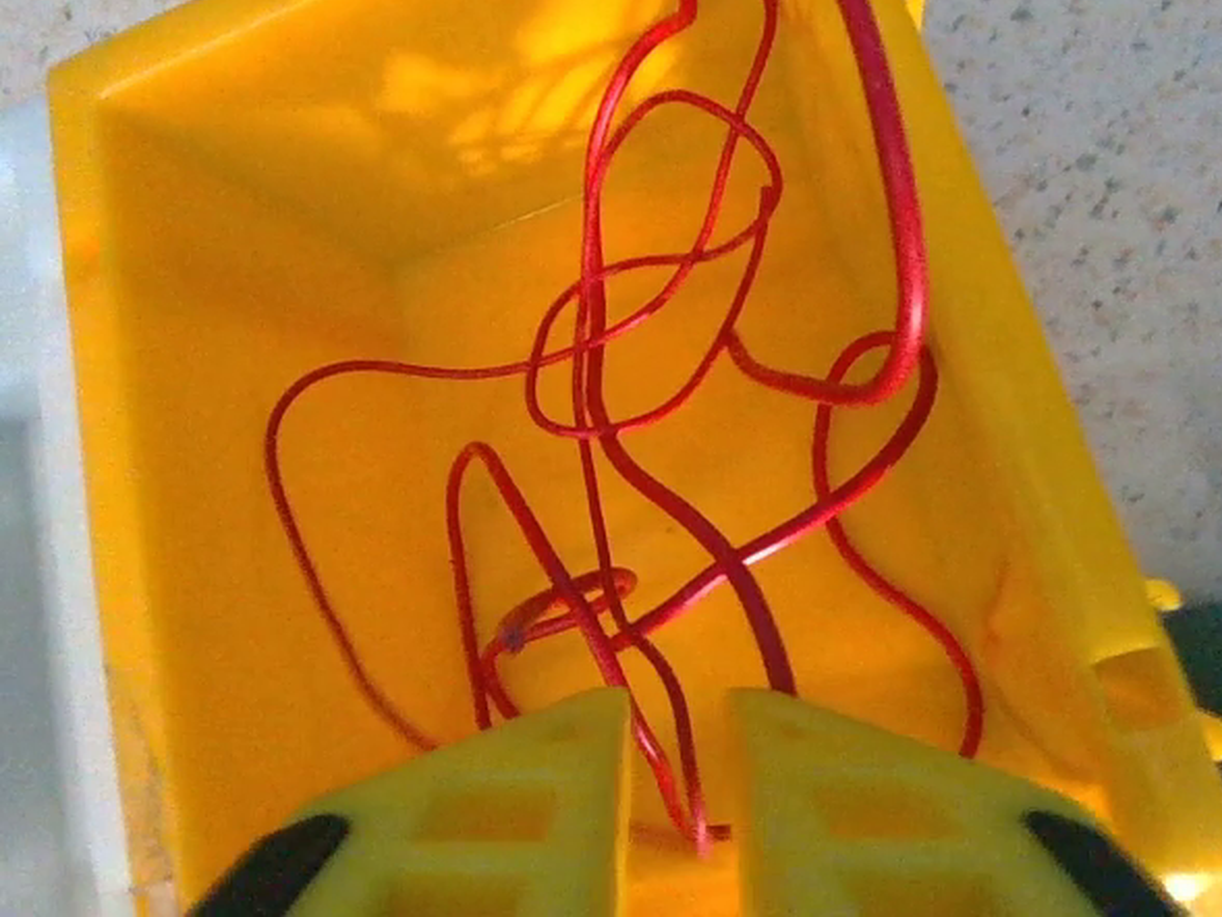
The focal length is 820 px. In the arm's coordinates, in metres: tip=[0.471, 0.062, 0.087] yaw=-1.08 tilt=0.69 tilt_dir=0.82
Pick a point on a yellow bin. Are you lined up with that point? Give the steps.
Yellow bin: pixel (231, 171)
Spot straight below the gripper: (770, 666)
Gap right in the picture ~ -0.084 m
Gap up in the picture ~ 0.089 m
Picture right, in the arm's axes = (cos(yaw), sin(yaw)) = (cos(-1.08), sin(-1.08)) = (0.471, -0.882)
Picture up, in the arm's axes = (-sin(yaw), cos(yaw)) = (0.882, 0.471)
Move = gap right * picture right + gap up * picture up = -0.084 * (0.471, -0.882) + 0.089 * (0.882, 0.471) = (0.039, 0.116) m
Goal = tip + move = (0.471, 0.062) + (0.039, 0.116) = (0.510, 0.178) m
Length of the move = sqrt(0.039**2 + 0.116**2) = 0.122 m
Lined up (within 0.02 m)? 0.122 >= 0.02, so no
